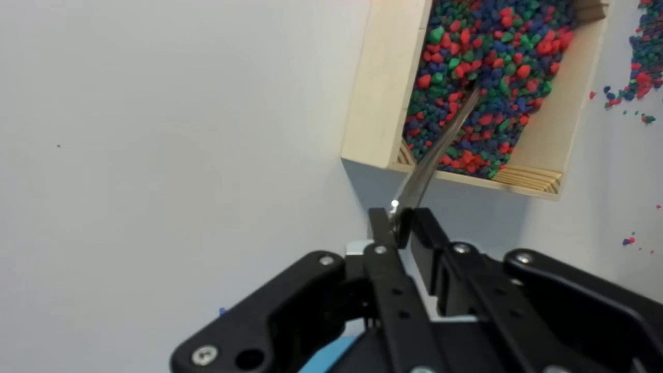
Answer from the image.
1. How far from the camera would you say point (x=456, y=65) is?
Approximately 8.6 inches.
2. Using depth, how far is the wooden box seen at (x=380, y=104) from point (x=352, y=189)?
Approximately 2.7 inches.
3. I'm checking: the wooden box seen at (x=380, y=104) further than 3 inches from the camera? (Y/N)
Y.
